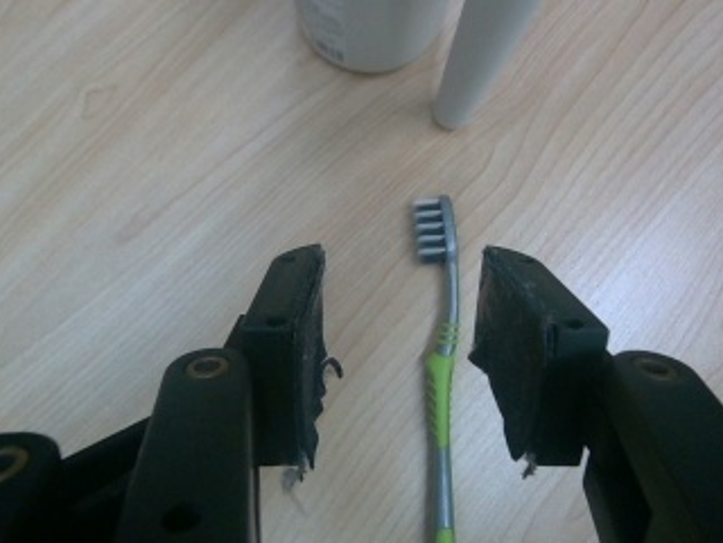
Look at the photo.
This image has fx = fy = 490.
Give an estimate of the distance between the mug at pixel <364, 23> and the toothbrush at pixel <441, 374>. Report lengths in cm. approx. 14.5cm
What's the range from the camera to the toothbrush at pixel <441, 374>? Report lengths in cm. approx. 20.5cm
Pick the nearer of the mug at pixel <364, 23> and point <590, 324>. point <590, 324>
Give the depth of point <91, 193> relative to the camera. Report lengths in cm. approx. 22.2cm
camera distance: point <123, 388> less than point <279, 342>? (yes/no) no
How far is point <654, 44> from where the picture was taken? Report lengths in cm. approx. 23.8cm
